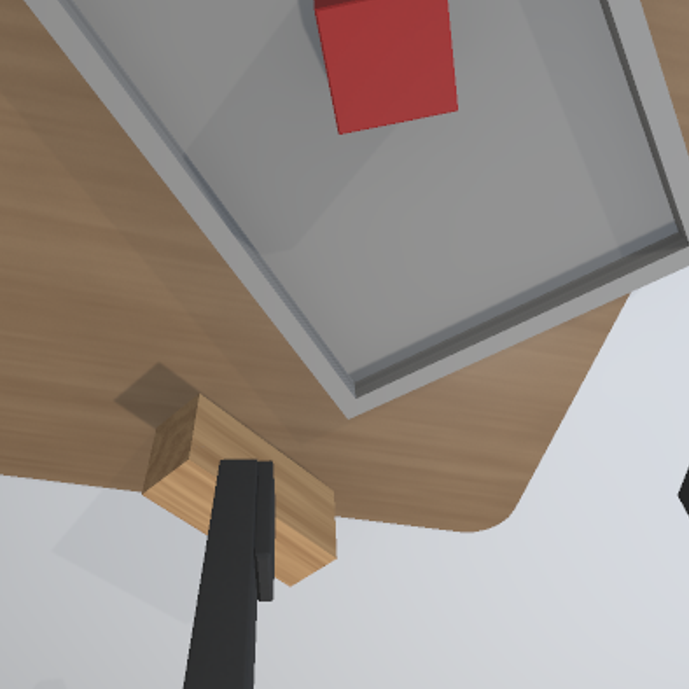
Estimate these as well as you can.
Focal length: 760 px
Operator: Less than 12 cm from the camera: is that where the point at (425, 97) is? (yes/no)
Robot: No.
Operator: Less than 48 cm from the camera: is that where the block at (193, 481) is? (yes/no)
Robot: Yes.
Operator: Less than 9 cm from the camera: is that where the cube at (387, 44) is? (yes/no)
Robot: No.
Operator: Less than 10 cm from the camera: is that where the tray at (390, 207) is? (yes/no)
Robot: No.
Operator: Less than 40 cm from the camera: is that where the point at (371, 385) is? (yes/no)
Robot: Yes.
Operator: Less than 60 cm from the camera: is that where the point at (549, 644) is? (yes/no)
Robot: Yes.
